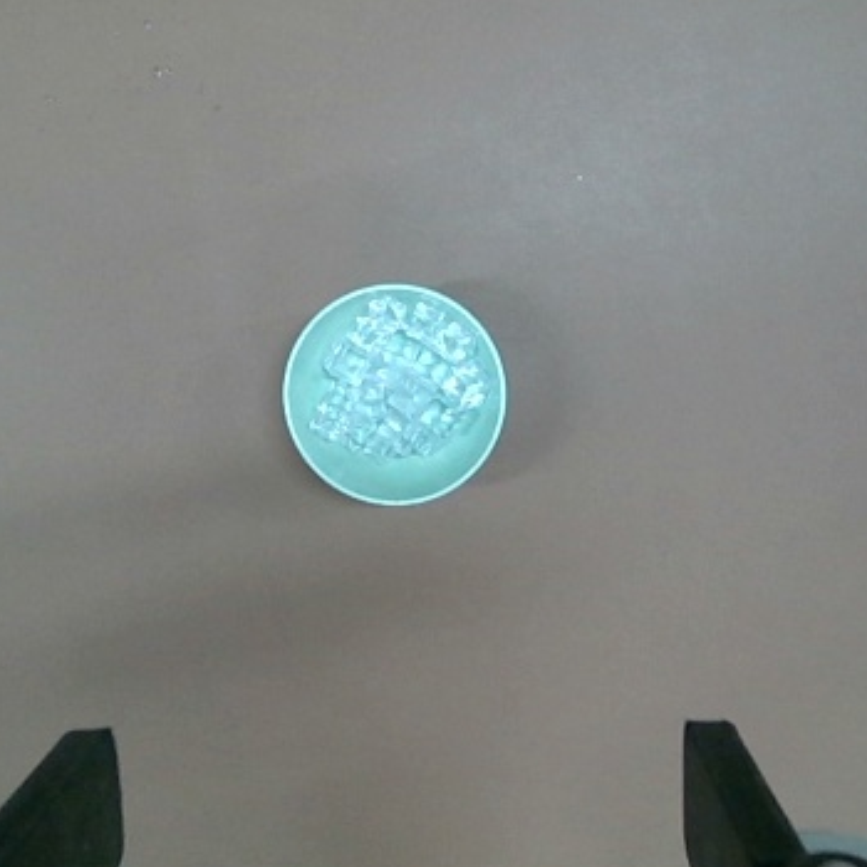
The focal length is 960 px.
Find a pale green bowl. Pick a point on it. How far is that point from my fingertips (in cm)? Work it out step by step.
Where the fingertips would meet: at (403, 742), depth ≈ 16.4 cm
Pale green bowl: at (419, 476), depth ≈ 59.7 cm
Forward = object depth - fingertip depth = 59.7 - 16.4 = 43.3 cm
Right of the fingertips ≈ -1.8 cm
Down from the fingertips ≈ -0.8 cm
Straight-line distance = sqrt(forward^2 + right^2 + down^2) = sqrt(43.3^2 + (-1.8)^2 + (-0.8)^2) = 43.3 cm
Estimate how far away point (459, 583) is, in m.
0.641
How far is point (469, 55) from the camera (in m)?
0.603
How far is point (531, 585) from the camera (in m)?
0.641
